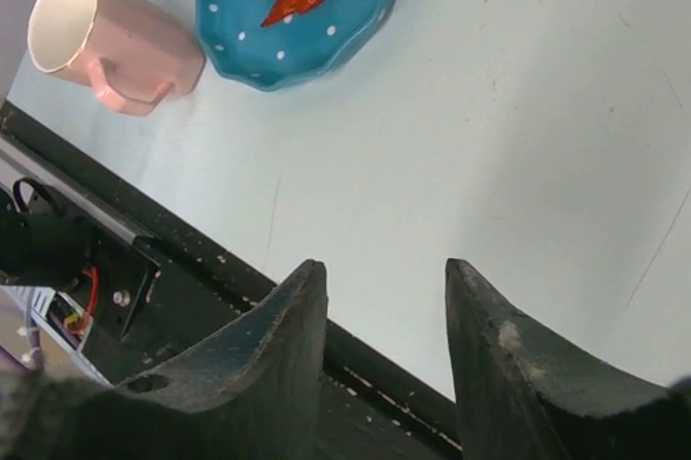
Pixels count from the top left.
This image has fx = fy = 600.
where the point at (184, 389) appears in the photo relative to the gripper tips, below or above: Below.
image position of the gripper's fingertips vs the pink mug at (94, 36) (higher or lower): Lower.
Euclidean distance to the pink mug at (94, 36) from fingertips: 355mm.
